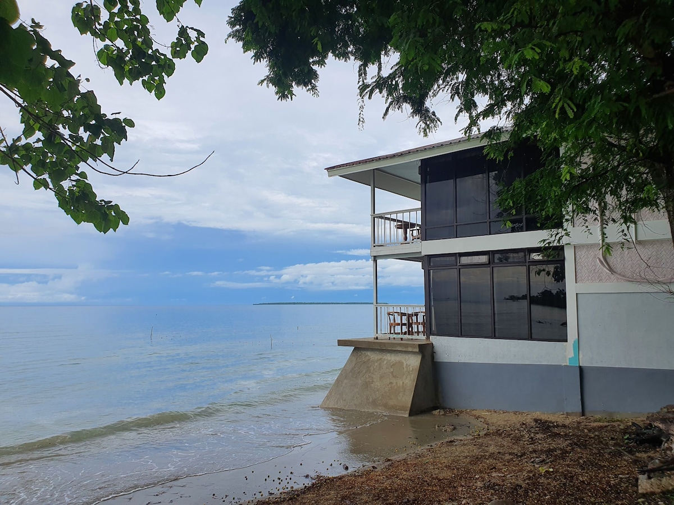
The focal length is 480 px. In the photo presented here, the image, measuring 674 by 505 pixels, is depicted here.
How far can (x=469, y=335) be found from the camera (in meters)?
11.8

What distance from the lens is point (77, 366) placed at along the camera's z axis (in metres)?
33.6

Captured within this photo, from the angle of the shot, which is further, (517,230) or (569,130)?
(517,230)

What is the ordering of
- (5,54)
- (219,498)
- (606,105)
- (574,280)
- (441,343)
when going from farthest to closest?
1. (441,343)
2. (574,280)
3. (219,498)
4. (606,105)
5. (5,54)

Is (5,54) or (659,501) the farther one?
(659,501)

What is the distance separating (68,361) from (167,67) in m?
38.5

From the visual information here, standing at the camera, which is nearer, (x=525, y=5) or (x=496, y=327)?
(x=525, y=5)

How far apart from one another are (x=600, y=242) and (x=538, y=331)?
2.35 meters

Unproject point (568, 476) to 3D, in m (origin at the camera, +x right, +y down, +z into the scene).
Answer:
(2.75, 2.67, 5.71)

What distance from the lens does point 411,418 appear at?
1122cm

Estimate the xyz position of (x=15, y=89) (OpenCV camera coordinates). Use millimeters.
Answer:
(-1593, -808, 2373)

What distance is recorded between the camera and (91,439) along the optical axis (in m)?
13.7

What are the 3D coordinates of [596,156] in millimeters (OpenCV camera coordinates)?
(3788, -1408, 7000)

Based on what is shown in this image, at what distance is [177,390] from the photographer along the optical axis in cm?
2503

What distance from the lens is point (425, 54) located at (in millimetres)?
5676

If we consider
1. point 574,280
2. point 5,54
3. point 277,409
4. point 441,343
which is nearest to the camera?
point 5,54

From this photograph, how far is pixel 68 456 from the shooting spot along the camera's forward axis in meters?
11.9

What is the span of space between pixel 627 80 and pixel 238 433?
12.0 meters

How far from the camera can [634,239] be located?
31.1 ft

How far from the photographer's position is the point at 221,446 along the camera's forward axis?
11.5m

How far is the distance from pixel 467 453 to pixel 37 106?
737cm

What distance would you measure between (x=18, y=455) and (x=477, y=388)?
463 inches

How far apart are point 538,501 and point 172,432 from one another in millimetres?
11441
